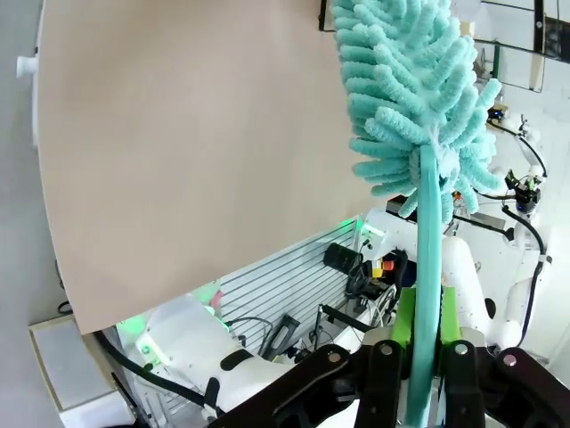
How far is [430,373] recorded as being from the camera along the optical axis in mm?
102

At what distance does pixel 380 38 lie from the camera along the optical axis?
13.8cm

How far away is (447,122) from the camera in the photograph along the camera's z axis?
13.2cm

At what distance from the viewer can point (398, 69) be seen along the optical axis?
133 millimetres

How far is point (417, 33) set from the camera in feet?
0.452

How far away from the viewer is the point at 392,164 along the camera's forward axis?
6.00 inches

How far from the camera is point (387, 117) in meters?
0.128

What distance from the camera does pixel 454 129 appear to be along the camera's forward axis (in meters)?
0.130

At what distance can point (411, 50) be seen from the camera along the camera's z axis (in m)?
0.142

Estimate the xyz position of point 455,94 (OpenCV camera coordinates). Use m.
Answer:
(0.076, -0.063, 0.127)
